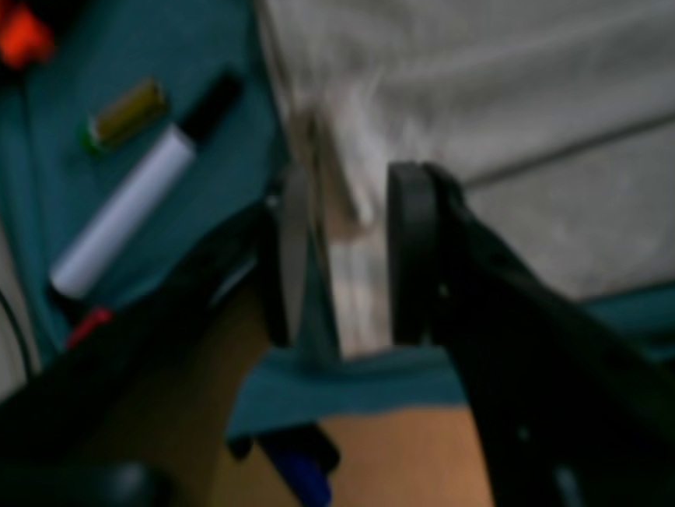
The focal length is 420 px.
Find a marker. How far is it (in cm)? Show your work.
Position in the image: (92, 252)
Endpoints: (58, 294), (236, 76)
Apparent span = √((236 - 58)² + (294 - 76)²) = 281 px
Real span ≈ 14.4 cm
Depth = focal length · real span / apparent span = 420 · 14.4 / 281 = 21.5 cm
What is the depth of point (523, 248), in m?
0.203
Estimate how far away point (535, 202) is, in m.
0.203
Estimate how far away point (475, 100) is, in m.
0.203
